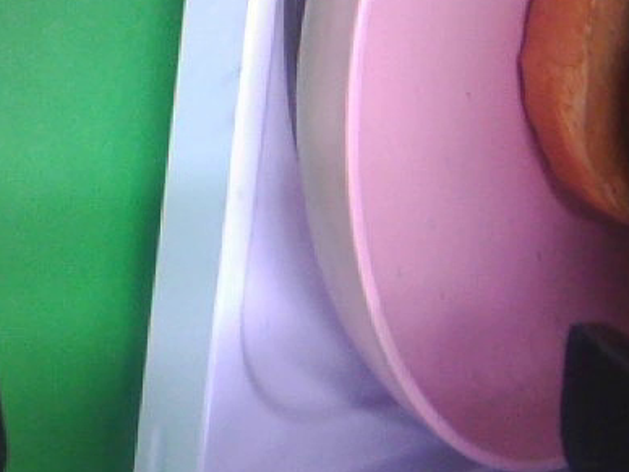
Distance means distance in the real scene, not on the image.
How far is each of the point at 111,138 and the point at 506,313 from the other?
12.1 cm

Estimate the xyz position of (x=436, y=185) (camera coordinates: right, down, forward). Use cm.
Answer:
(3.2, -1.3, 21.3)

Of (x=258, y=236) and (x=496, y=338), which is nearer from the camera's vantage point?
(x=258, y=236)

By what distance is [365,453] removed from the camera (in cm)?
22.9

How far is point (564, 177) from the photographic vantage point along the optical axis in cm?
24.0

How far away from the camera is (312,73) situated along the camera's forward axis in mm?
157

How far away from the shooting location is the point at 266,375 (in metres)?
0.199

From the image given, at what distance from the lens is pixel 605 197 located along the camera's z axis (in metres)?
0.235

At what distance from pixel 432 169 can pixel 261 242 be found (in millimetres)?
51

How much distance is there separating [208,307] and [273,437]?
41 mm

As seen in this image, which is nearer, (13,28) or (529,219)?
(13,28)

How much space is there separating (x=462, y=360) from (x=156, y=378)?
3.13 inches

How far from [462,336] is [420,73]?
71 millimetres

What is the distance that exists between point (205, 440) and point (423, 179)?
0.084 metres

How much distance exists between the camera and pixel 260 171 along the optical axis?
185 mm

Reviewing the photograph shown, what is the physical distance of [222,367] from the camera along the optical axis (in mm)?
187

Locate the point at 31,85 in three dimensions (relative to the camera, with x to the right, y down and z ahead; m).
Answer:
(-0.064, -0.034, 0.179)

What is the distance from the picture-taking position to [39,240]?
0.618ft

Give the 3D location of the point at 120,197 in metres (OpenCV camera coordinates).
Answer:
(-0.048, -0.010, 0.200)

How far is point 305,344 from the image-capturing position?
20.7 cm
